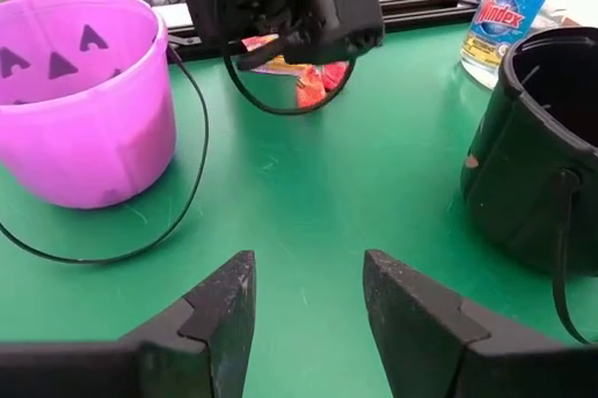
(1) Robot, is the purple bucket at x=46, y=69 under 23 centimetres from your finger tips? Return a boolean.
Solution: False
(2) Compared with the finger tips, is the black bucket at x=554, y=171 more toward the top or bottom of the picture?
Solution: The black bucket at x=554, y=171 is closer to the top edge than the finger tips.
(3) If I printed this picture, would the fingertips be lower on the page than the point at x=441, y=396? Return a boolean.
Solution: False.
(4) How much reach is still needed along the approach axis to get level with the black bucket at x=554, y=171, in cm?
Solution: Approximately 13.0 centimetres.
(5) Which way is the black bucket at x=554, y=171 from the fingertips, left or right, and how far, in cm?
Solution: My estimate is 16.4 centimetres to the right.
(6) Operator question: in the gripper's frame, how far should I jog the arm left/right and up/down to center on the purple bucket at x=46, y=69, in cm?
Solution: It's 23.4 centimetres to the left and 5.2 centimetres up in the gripper's frame.
